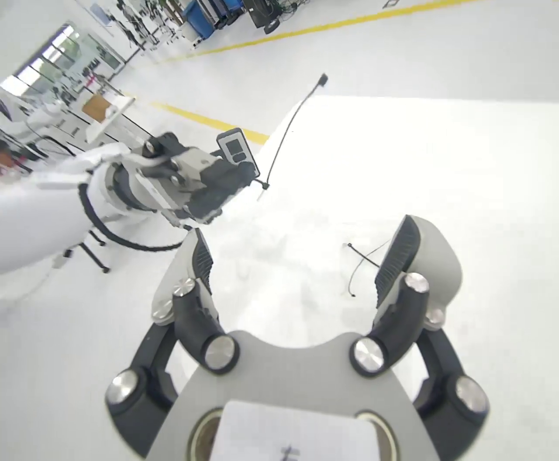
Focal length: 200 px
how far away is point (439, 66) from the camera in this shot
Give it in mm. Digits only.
1234

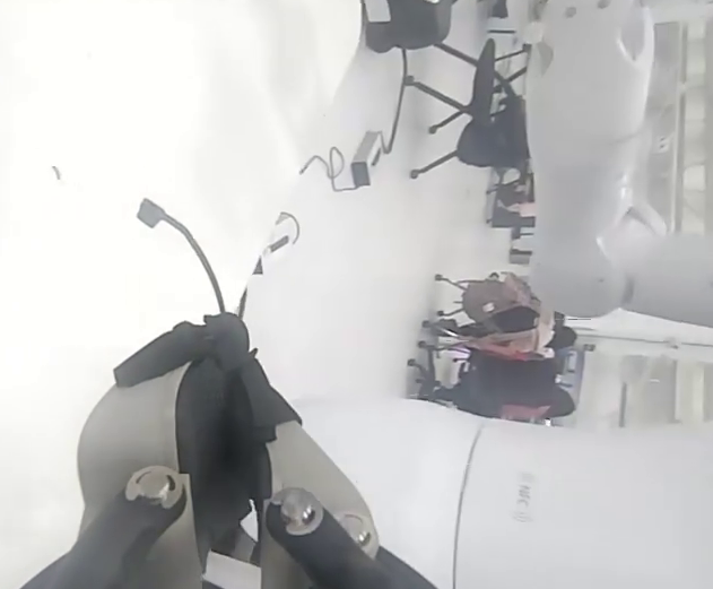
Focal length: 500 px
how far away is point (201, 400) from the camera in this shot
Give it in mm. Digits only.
111

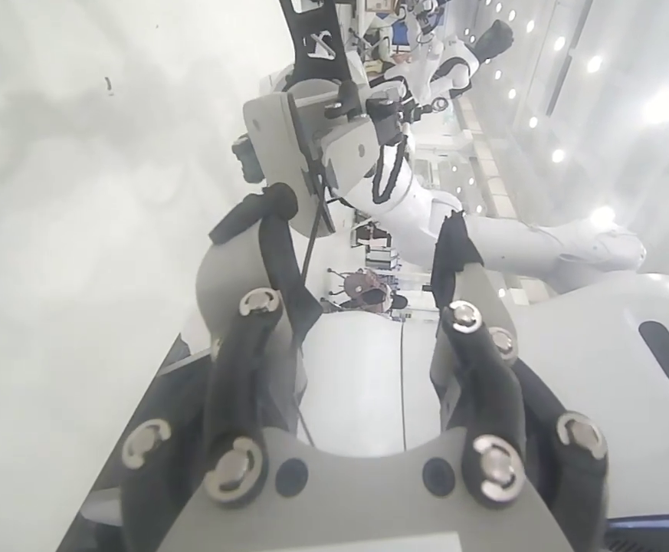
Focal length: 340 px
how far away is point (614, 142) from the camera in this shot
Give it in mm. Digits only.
4072

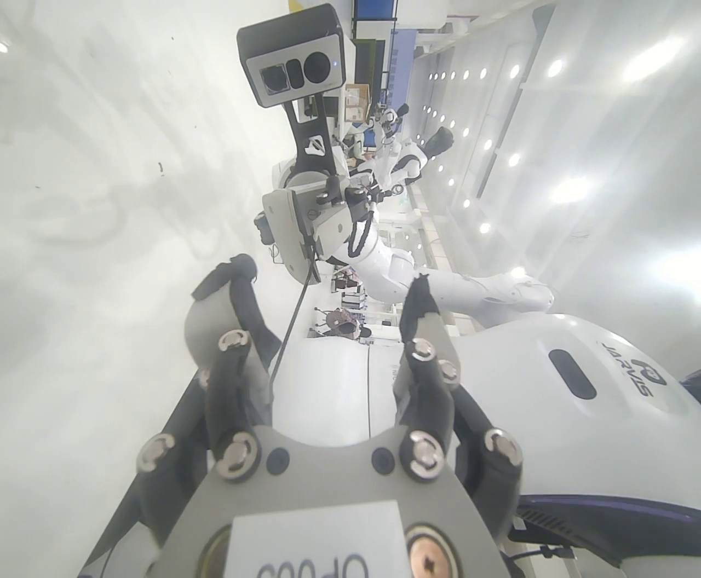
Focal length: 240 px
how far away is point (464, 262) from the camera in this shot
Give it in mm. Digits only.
5466

